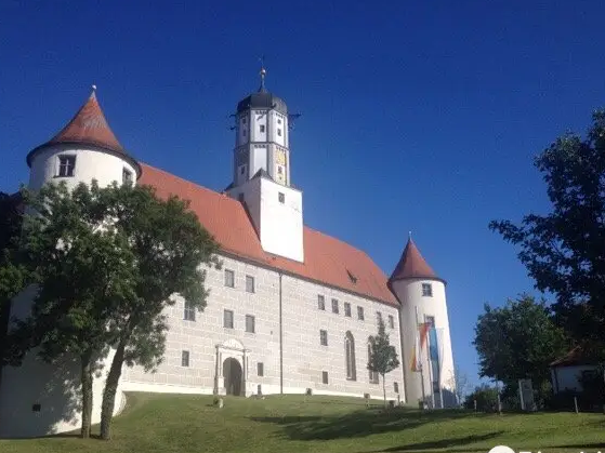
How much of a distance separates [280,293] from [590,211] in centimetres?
3234

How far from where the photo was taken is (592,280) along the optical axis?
20.0 metres

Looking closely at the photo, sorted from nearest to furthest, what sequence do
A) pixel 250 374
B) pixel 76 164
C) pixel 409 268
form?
pixel 76 164, pixel 250 374, pixel 409 268

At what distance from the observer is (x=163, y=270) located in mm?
30771

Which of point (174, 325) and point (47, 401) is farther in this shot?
point (174, 325)

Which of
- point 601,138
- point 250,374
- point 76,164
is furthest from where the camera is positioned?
point 250,374

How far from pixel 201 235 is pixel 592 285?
58.7ft

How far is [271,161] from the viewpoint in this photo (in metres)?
59.0

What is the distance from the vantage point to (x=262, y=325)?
157 ft

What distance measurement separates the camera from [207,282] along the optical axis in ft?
147

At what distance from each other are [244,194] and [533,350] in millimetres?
28249

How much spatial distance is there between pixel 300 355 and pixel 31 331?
24780 mm

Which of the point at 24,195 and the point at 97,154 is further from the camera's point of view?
the point at 97,154

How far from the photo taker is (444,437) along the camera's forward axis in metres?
25.5

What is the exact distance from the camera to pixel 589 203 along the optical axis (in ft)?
68.3

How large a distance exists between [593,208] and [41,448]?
906 inches

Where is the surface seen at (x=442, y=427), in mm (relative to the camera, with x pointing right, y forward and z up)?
(6005, 27221, -8661)

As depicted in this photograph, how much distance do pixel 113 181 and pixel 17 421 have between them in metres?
13.3

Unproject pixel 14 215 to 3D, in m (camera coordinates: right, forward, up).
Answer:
(-16.59, 37.04, 0.62)

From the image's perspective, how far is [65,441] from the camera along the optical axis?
27.6 metres

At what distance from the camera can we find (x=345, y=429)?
29.0 meters

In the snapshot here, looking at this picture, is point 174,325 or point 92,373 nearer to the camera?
point 92,373

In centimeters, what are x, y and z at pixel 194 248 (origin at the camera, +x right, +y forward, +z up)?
(-520, 3075, -104)
